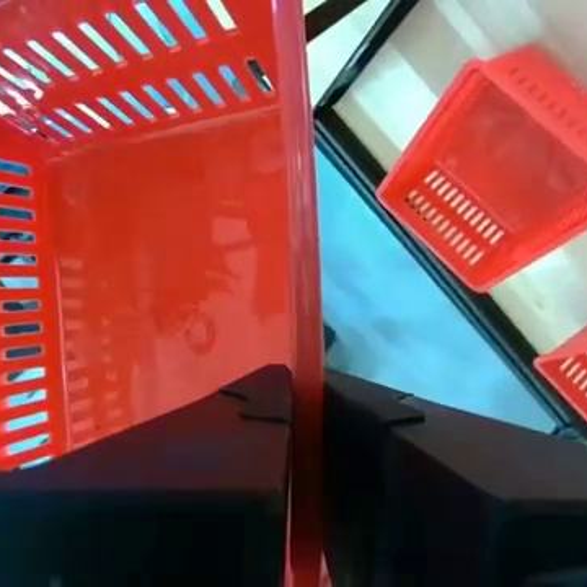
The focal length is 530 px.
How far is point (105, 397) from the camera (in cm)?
16.7
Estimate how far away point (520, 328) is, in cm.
49.2
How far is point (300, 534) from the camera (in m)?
0.077
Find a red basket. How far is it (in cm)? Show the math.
Position in the image: (511, 172)
Edge pixels: (440, 256), (584, 89)
Apparent size = √((584 - 440)² + (256 - 89)²) = 221 px
Real size ≈ 14.4 cm
Depth = focal length × real size / apparent size = 530 × 14.4 / 221 = 34.5 cm
